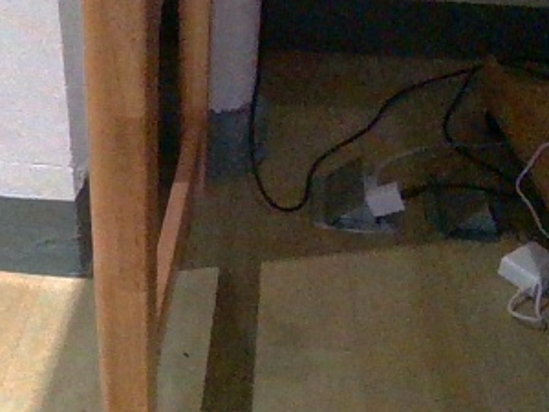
What's the camera depth reading for the wooden desk leg located at (x=116, y=108)? (in mm) Format: JSON
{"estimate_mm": 405}
does the spot at pixel (x=247, y=165) sit closer to the lens than the spot at pixel (x=59, y=288) does
Format: JSON
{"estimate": false}
Is the spot at pixel (x=244, y=229) more distant from the camera than 500 mm? Format: JSON
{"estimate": true}
what depth is the spot at pixel (x=383, y=130) at
(in mm) Format: JSON
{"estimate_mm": 1261}
